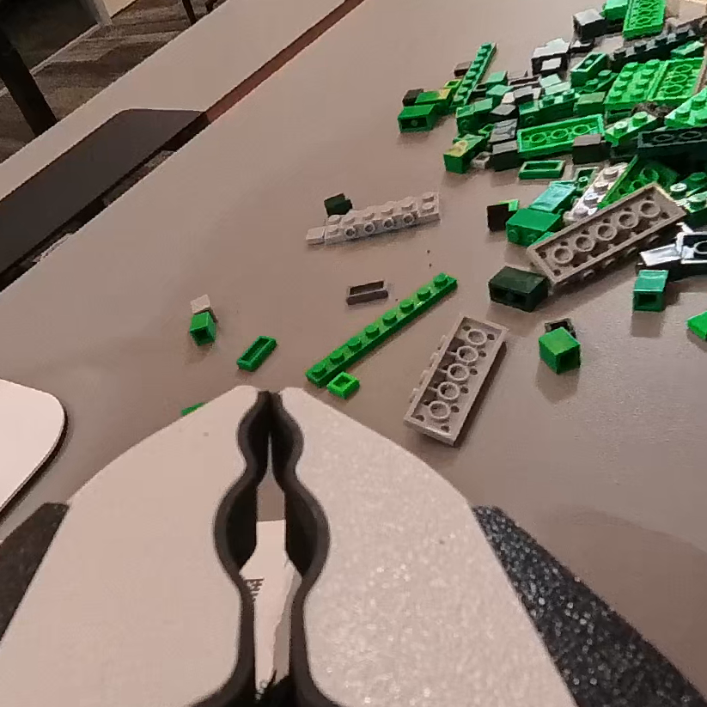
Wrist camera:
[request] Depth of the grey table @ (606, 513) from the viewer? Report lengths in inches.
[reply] 7.0
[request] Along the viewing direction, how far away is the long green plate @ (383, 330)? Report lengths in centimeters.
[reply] 24.8
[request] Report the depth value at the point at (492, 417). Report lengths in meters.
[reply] 0.210
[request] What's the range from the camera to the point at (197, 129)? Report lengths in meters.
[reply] 0.465
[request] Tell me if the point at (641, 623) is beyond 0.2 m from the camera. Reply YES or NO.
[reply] NO.
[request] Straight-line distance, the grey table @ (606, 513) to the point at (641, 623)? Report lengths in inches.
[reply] 1.2
